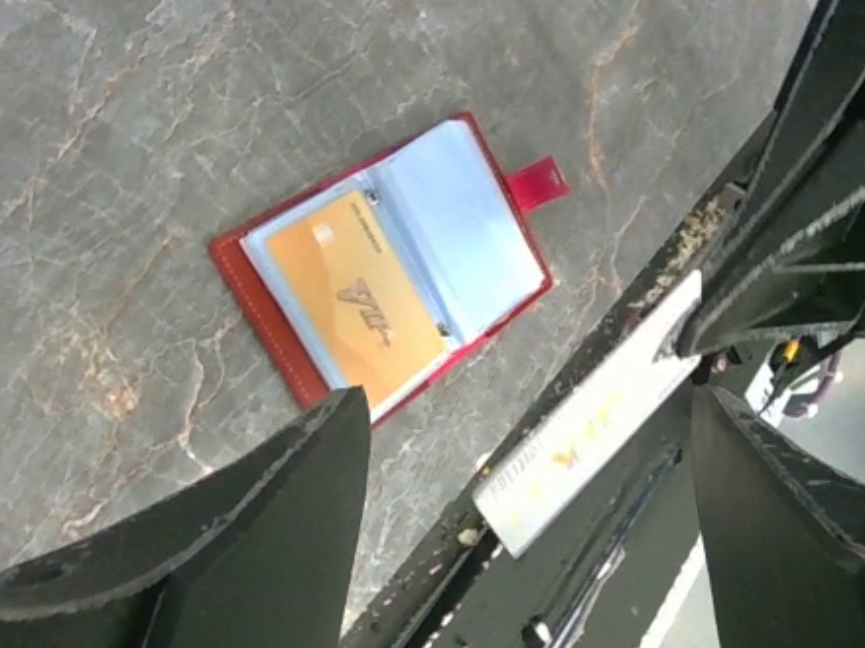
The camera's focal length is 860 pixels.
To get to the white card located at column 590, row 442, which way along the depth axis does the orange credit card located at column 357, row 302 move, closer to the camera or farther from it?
Closer.

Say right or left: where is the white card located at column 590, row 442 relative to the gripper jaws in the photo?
Right.

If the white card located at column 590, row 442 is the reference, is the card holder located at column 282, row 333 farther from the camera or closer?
Farther.

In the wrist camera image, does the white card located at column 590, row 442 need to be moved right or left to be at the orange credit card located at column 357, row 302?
Left.

